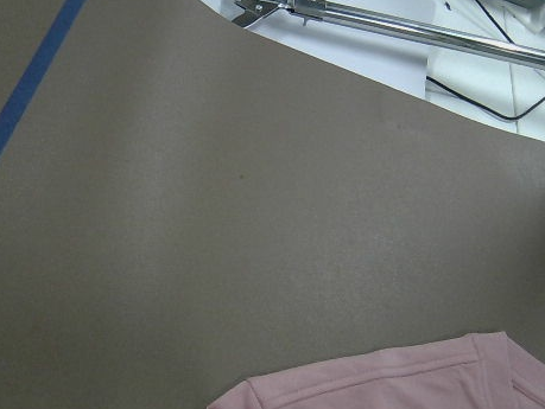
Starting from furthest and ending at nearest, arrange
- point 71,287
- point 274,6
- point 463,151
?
point 274,6, point 463,151, point 71,287

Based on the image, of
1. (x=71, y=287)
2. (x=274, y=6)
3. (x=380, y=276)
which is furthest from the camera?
(x=274, y=6)

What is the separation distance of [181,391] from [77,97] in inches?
6.48

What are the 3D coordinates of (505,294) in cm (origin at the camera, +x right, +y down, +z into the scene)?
(13.7, 5.3, 32.6)

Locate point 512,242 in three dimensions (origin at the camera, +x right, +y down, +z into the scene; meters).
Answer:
(0.151, 0.024, 0.351)

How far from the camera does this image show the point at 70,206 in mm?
262

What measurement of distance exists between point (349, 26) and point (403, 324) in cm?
34.6

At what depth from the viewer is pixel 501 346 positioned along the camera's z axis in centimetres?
30.5

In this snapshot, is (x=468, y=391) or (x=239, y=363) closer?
(x=239, y=363)

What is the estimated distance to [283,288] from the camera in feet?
0.912

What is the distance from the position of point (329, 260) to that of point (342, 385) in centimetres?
6.7

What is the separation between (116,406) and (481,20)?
62.3 centimetres

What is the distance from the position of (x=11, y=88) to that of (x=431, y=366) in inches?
10.25

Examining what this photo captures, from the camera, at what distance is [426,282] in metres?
0.311

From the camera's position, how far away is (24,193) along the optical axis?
0.258 metres

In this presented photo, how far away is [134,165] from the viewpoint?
0.940 feet

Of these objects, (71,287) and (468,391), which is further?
(468,391)

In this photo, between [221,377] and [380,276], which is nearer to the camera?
[221,377]

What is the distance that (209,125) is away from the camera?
1.041 ft

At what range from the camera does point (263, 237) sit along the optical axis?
290 mm

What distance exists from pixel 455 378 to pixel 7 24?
30.7 centimetres

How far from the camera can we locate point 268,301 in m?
0.271

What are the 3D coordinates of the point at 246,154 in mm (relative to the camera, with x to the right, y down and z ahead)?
(-15, -28, 315)
